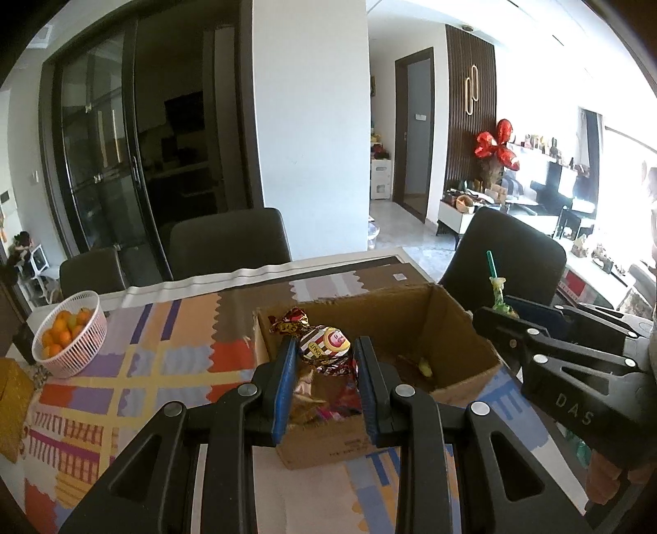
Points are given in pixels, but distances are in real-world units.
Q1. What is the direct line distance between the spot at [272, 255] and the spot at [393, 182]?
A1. 315 centimetres.

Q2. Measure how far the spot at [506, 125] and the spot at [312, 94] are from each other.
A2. 221 centimetres.

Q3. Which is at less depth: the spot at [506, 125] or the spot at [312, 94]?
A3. The spot at [312, 94].

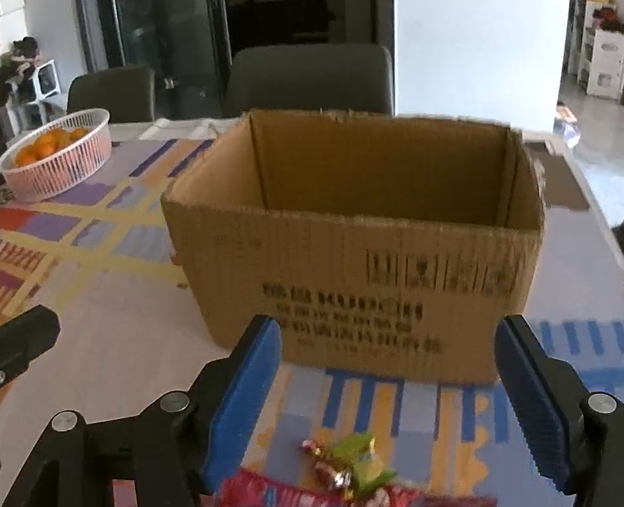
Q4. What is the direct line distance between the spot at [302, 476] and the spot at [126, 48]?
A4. 213 centimetres.

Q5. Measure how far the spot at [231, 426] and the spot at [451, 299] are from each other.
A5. 17 centimetres.

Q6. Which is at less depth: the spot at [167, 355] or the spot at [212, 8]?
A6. The spot at [167, 355].

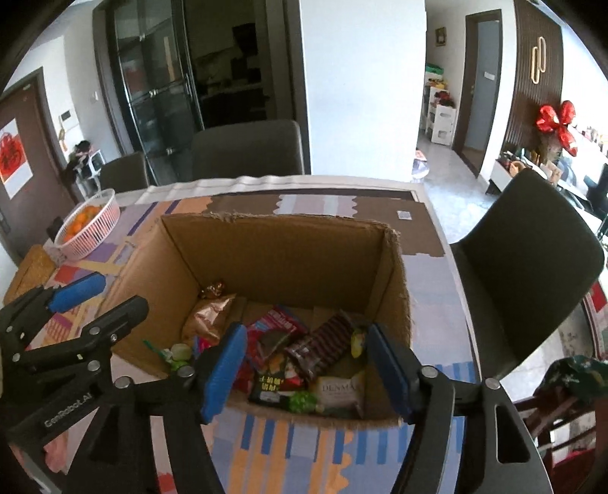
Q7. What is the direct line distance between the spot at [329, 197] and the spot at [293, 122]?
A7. 29 centimetres.

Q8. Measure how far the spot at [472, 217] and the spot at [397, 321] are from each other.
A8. 200 centimetres.

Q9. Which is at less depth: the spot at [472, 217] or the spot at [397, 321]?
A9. The spot at [397, 321].

